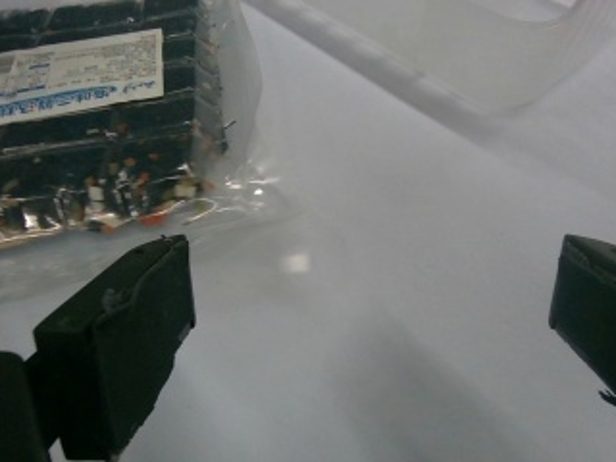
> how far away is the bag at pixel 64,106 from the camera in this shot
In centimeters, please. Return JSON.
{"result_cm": 20.2}
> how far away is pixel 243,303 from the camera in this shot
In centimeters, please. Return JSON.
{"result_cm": 16.1}
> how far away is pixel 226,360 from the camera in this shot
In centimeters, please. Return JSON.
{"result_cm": 14.9}
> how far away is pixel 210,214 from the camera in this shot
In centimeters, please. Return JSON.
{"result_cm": 18.5}
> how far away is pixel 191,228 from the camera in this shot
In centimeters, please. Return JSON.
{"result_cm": 18.2}
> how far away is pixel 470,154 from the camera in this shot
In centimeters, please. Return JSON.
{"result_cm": 19.4}
